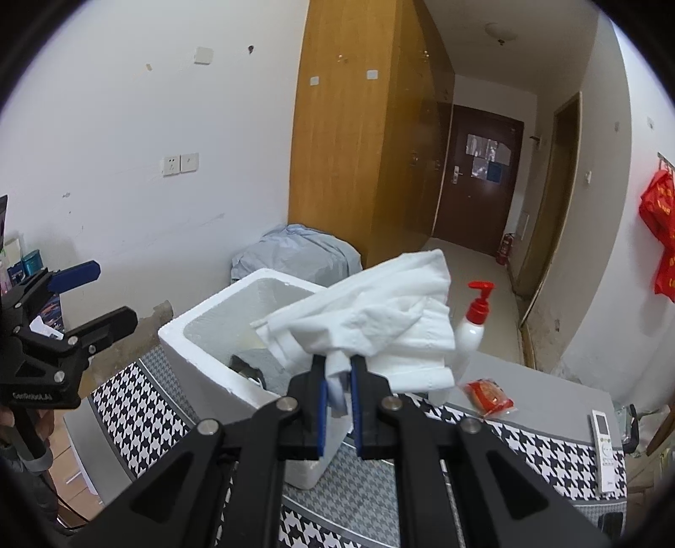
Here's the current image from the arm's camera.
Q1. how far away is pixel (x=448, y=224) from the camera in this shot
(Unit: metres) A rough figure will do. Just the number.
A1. 3.46

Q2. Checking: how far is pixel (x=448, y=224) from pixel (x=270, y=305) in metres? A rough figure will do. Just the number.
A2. 3.68

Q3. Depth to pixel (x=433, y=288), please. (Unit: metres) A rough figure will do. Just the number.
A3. 0.14

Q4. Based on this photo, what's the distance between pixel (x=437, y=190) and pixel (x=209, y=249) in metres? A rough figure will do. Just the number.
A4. 2.92

